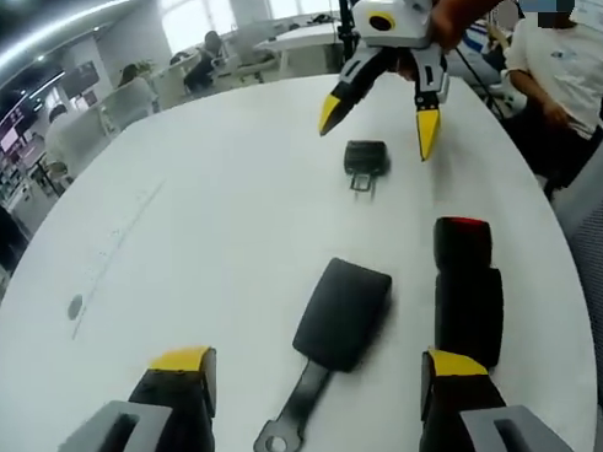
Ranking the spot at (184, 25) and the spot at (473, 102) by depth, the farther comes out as the spot at (184, 25).
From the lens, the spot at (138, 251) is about 29.8 centimeters away.
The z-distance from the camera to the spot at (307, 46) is 175.9 centimeters.
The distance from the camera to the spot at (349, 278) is 18.1 centimeters.
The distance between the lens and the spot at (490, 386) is 5.9 centimeters.
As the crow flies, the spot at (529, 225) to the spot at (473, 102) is 33.4 centimeters.
